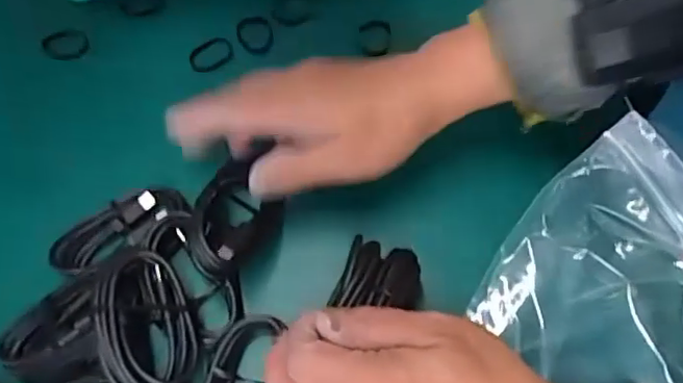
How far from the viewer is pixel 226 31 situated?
0.410m

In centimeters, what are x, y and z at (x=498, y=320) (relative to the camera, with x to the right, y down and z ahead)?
(8.1, 6.6, 31.0)

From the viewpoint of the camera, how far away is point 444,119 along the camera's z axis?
11.97 inches

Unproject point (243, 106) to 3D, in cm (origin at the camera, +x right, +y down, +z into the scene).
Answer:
(-5.0, -4.3, 30.5)

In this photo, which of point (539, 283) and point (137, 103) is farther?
point (137, 103)

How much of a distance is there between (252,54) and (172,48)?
0.066 meters

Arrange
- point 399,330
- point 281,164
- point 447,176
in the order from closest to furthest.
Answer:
point 399,330 → point 281,164 → point 447,176

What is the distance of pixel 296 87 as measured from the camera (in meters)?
0.307

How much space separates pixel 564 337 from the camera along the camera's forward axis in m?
0.314

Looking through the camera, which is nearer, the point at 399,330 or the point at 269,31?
the point at 399,330

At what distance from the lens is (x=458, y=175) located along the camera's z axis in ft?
1.194

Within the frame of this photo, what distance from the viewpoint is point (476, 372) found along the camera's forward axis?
247 mm

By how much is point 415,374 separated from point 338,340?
37mm

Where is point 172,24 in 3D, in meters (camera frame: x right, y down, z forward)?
(-0.117, -0.115, 0.414)

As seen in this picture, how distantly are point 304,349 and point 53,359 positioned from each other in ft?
0.440

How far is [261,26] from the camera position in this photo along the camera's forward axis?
1.328 ft

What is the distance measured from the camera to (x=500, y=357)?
0.259m

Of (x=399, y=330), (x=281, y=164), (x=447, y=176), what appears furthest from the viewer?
(x=447, y=176)

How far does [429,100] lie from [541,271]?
108 mm

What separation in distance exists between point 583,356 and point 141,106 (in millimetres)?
337

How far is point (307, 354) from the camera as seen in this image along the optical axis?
254 millimetres

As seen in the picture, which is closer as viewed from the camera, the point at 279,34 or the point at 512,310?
the point at 512,310

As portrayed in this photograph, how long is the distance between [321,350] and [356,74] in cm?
13.6
